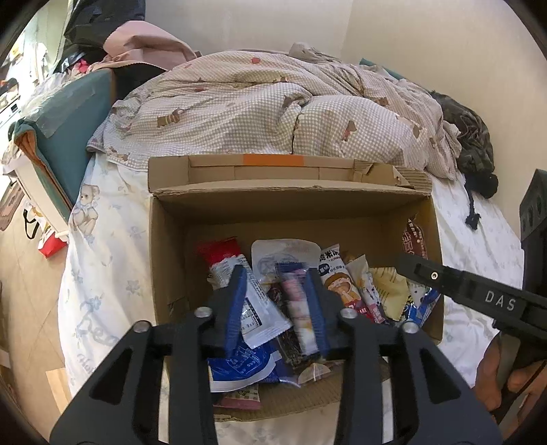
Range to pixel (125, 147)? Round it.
39cm.
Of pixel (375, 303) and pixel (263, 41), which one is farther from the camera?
Pixel (263, 41).
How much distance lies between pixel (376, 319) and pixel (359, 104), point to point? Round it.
41cm.
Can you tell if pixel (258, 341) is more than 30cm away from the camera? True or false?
False.
